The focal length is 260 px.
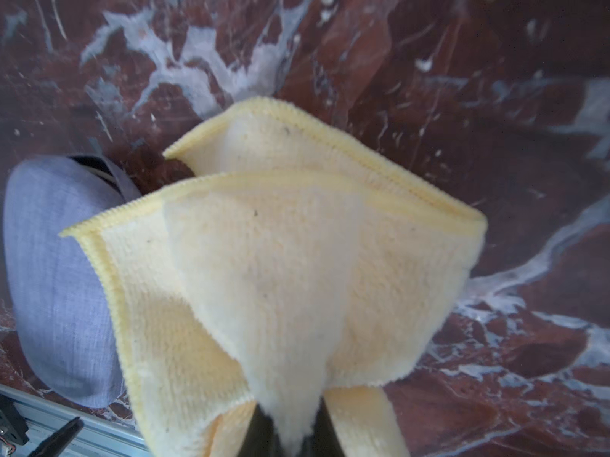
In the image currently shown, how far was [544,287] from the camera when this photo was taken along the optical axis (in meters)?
0.103

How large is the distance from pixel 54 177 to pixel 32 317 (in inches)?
2.90

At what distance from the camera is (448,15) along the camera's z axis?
0.078 meters

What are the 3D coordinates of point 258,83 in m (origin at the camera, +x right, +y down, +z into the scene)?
(-0.018, -0.050, 0.094)

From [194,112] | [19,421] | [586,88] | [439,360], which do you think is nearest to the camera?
[586,88]

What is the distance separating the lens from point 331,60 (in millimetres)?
87

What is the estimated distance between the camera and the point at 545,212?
93 mm

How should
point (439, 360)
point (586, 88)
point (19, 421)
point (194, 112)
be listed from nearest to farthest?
point (586, 88) < point (194, 112) < point (439, 360) < point (19, 421)

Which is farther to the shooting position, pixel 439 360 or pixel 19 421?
pixel 19 421

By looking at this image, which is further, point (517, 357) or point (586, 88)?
point (517, 357)

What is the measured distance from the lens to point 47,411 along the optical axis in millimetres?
253

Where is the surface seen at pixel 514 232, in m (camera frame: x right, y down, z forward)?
(0.075, 0.001, 0.097)

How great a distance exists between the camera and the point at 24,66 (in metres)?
0.109

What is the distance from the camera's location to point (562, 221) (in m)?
0.093

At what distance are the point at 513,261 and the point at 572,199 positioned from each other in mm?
25

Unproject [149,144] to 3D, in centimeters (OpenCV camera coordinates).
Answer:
(-7.1, -3.5, 11.2)

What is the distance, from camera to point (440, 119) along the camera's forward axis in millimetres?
88

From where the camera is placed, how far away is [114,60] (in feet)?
0.331

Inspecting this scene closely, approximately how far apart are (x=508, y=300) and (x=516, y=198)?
0.131ft

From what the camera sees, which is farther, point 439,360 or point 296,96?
point 439,360

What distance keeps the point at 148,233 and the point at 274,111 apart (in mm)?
60

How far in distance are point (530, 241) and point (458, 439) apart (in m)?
0.110

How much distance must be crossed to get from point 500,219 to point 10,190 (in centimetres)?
18.5
